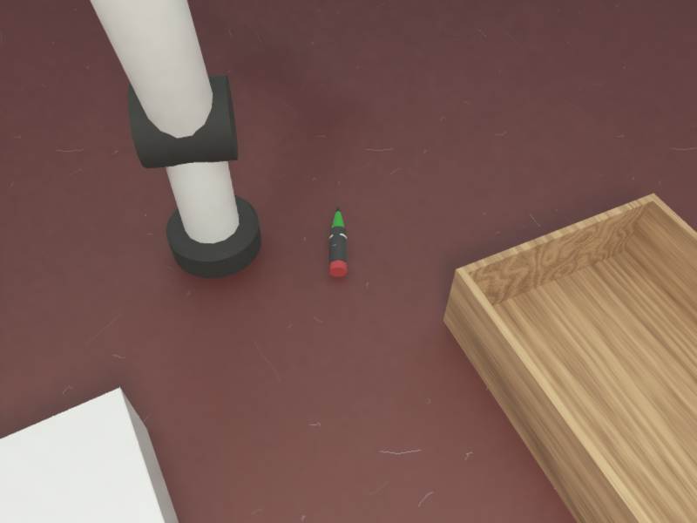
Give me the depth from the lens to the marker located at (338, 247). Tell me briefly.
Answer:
The depth at the marker located at (338, 247) is 59.5 centimetres.
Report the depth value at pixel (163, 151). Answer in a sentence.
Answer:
As far as I can tell, pixel (163, 151) is 46.9 centimetres from the camera.
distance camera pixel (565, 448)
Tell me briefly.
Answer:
The camera is separated from pixel (565, 448) by 43.1 centimetres.
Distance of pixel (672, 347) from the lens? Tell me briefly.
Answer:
In camera coordinates, pixel (672, 347) has a depth of 54.4 centimetres.
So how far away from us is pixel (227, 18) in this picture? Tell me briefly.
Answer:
The camera sees pixel (227, 18) at a depth of 88.9 centimetres.
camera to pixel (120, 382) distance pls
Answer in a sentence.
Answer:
Relative to the camera, pixel (120, 382) sits at a depth of 52.1 centimetres.
